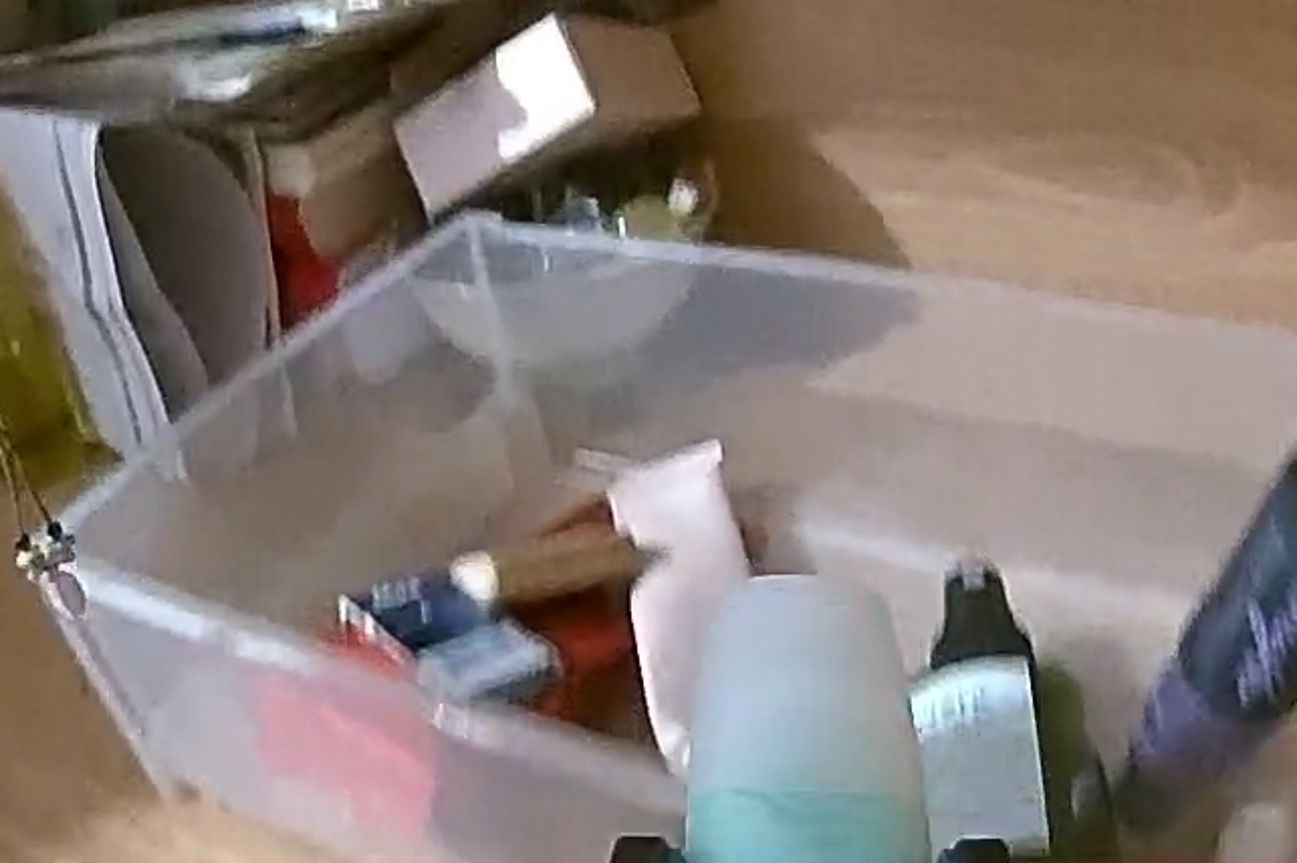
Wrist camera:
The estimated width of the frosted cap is 2.2 centimetres.
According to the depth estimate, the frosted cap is 13.0 centimetres from the camera.
